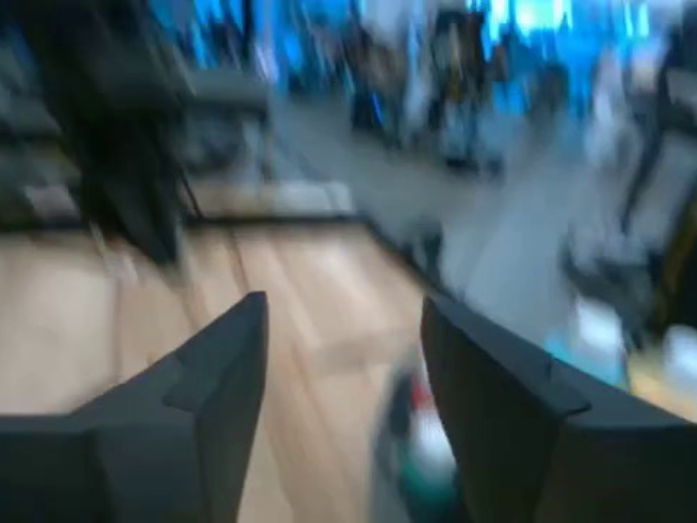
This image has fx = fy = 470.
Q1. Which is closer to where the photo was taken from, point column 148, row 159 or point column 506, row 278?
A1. point column 148, row 159

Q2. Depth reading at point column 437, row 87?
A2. 460.7 centimetres

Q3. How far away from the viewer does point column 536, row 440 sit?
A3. 6.5 centimetres

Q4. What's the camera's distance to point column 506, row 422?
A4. 7.2 centimetres

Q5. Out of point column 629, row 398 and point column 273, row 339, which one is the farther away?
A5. point column 273, row 339

